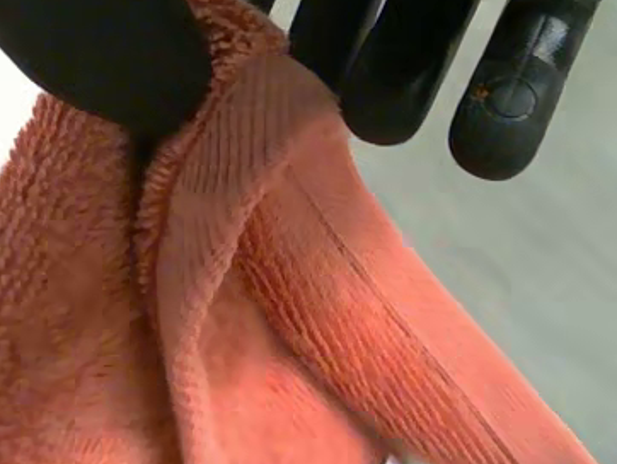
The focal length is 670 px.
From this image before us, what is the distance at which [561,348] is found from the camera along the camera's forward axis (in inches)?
22.63

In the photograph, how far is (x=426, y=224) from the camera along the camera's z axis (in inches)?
24.25

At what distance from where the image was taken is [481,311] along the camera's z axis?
0.597 m

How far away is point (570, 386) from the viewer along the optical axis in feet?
1.876

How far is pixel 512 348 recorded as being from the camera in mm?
588

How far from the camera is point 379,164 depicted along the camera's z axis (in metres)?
0.635

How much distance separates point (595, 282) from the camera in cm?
56.6

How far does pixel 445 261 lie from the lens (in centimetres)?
61.0

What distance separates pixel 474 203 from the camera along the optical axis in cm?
60.1
